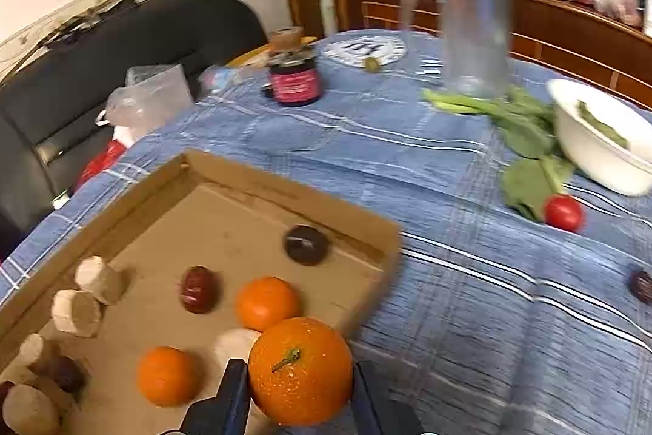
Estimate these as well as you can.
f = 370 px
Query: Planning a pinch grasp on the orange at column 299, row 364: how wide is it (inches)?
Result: 1.3 in
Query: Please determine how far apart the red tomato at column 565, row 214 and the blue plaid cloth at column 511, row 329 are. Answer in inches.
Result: 3.9 in
